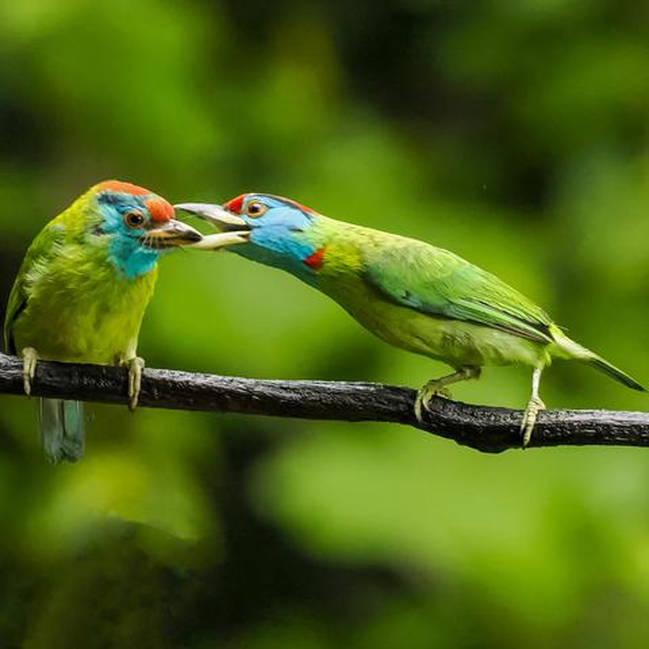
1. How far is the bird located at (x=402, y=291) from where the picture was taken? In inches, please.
Close to 34.0 inches.
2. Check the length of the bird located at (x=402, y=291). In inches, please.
It measures roughly 8.3 inches.
